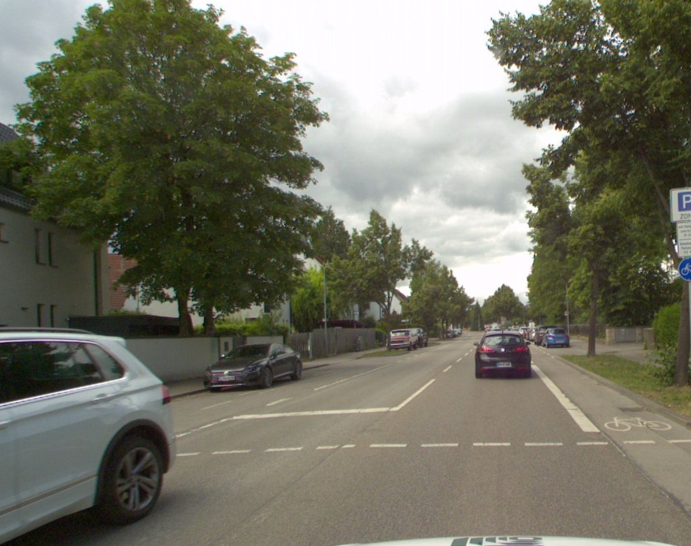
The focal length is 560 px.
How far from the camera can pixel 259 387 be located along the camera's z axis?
19017mm

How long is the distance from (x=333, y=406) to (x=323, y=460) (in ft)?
17.4

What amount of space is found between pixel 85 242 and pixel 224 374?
29.1ft

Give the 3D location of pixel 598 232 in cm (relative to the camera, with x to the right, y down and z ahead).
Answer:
(995, -168, 2050)

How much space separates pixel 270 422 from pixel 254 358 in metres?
8.75

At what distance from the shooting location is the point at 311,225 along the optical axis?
88.7ft

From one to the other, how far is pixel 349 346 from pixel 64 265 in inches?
916

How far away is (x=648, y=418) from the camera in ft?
26.1

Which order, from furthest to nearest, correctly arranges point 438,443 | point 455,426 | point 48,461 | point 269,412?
point 269,412
point 455,426
point 438,443
point 48,461

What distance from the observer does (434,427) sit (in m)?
8.33

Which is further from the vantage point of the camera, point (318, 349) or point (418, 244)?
point (418, 244)

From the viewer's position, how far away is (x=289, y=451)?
24.4ft

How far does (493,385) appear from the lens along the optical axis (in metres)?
13.9

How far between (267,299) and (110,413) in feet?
72.5

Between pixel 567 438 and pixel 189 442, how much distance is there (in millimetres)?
4563

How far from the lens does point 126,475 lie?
200 inches

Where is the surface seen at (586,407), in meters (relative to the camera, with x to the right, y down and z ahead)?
(4.46, 2.45, 9.51)

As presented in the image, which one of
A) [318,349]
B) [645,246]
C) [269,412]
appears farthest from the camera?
[318,349]

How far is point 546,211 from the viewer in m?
21.6

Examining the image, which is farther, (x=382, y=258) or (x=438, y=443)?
(x=382, y=258)

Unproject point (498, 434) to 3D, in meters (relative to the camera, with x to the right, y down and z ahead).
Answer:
(2.18, 2.26, 7.55)

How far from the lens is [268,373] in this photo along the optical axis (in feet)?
61.2

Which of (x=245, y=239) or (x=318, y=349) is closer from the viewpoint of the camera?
(x=245, y=239)
